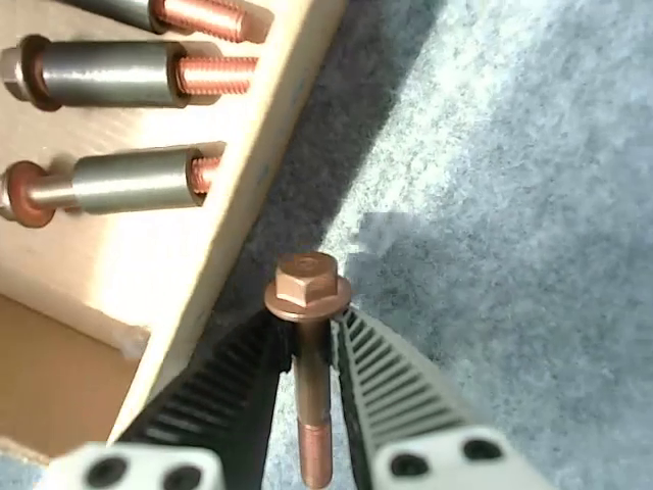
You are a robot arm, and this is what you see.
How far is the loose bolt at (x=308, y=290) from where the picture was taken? 105 millimetres
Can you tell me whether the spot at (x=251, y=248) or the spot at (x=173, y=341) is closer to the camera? the spot at (x=173, y=341)
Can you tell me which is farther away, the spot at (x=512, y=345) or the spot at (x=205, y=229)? the spot at (x=512, y=345)
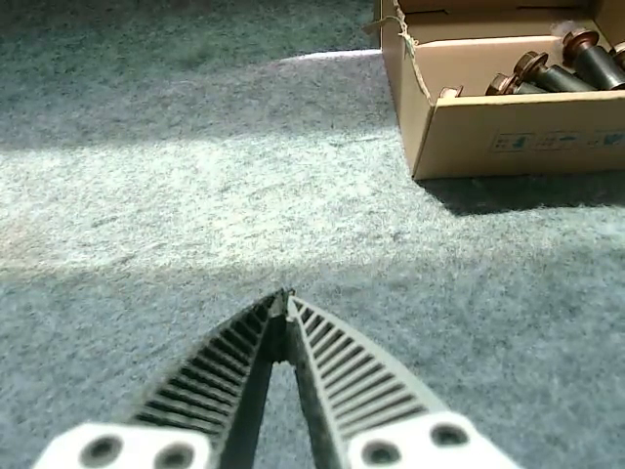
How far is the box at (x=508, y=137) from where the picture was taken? 203 millimetres
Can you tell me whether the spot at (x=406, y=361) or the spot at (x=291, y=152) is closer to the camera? the spot at (x=406, y=361)
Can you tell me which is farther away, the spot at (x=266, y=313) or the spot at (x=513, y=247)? the spot at (x=513, y=247)
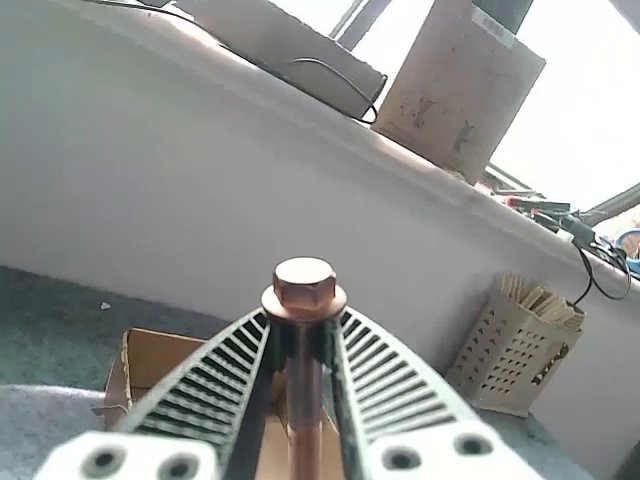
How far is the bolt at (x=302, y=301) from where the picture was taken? 118 millimetres
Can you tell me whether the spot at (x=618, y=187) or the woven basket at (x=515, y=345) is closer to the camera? the woven basket at (x=515, y=345)
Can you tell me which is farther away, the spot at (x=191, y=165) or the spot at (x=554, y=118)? the spot at (x=554, y=118)
